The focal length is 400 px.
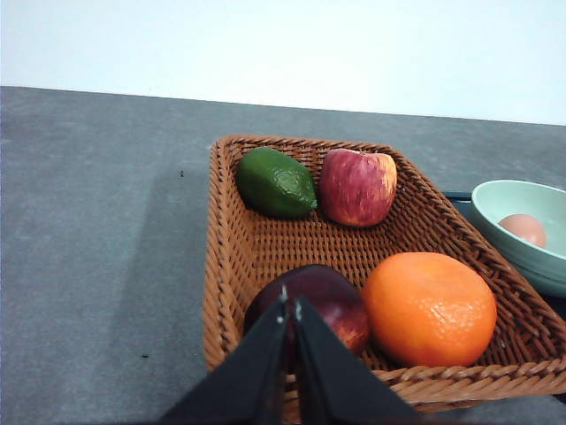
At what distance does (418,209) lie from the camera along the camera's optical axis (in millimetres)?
356

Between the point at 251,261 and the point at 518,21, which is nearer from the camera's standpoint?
the point at 251,261

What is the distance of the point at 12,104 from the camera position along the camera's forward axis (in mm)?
574

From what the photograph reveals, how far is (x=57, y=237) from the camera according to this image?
0.33m

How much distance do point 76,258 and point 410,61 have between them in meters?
0.63

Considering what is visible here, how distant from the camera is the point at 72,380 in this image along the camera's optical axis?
22.8 cm

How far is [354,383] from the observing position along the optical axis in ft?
0.26

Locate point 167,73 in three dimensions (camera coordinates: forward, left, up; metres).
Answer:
(0.660, 0.207, 0.227)

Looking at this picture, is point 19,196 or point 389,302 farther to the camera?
point 19,196

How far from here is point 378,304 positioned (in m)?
0.23

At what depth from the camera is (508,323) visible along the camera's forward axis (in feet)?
0.80

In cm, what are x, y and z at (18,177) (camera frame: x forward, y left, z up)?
(40.6, 27.8, 3.4)

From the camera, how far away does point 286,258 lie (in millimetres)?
328

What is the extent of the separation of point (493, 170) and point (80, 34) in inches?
25.35

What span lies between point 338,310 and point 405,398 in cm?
5.1

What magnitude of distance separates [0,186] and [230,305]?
0.32 m

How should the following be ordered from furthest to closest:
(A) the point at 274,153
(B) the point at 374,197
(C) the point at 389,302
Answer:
(A) the point at 274,153 → (B) the point at 374,197 → (C) the point at 389,302
